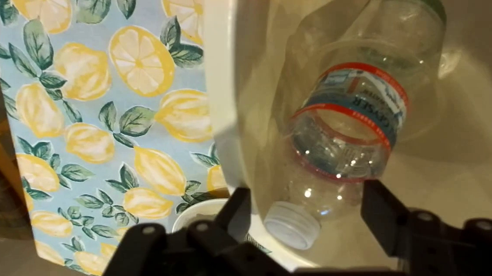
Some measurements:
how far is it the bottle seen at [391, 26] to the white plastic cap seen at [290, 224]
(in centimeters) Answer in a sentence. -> Measured in 3D, the distance from the bottle seen at [391, 26] to the white plastic cap seen at [290, 224] is 17.7 centimeters.
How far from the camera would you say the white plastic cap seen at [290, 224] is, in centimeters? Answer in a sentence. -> Measured from the camera, the white plastic cap seen at [290, 224] is 16.7 centimeters away.
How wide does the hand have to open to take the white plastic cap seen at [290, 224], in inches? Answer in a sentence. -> The white plastic cap seen at [290, 224] has a width of 1.1 inches.
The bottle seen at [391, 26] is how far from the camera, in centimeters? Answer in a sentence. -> The range from the camera to the bottle seen at [391, 26] is 24.2 centimeters.
